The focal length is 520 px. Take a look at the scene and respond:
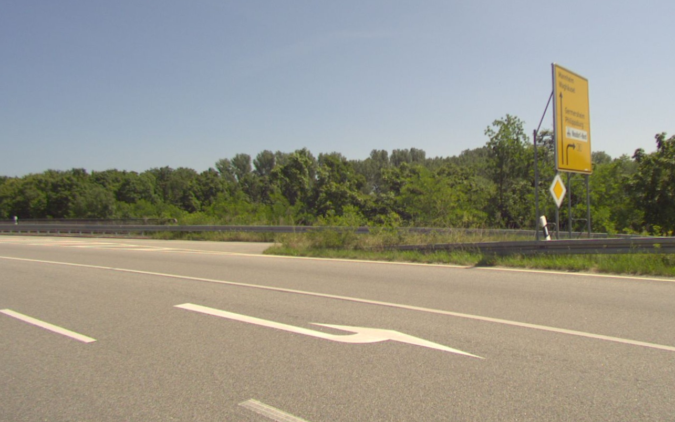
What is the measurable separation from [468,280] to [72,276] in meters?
8.34

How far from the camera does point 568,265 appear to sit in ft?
32.7

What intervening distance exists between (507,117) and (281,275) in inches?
724

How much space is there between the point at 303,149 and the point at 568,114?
80.2 feet

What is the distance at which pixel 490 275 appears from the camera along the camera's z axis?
973 centimetres

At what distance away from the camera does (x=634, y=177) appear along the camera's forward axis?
20228mm

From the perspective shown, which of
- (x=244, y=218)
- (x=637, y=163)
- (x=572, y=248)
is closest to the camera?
(x=572, y=248)

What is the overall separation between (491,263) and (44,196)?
277 feet

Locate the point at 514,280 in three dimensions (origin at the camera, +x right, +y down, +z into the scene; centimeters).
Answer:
(316, 120, 910)

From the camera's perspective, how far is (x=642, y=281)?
26.9ft

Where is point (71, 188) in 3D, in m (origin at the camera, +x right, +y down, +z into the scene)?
(-39.21, -3.28, 82.55)

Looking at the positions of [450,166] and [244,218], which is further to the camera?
[450,166]

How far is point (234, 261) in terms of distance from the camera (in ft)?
47.5

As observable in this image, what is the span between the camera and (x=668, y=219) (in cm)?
2011

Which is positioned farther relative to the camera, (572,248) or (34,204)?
(34,204)

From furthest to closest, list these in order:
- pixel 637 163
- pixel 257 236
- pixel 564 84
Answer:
pixel 257 236 → pixel 637 163 → pixel 564 84

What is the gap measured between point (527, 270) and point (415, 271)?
89.7 inches

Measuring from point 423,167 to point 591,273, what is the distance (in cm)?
1973

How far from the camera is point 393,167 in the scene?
28.3 metres

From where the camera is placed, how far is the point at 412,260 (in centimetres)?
1252

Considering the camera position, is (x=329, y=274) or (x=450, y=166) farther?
(x=450, y=166)

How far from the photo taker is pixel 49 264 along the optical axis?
48.2 feet

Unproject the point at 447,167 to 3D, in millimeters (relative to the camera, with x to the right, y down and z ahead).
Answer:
(10518, -3961, 48692)
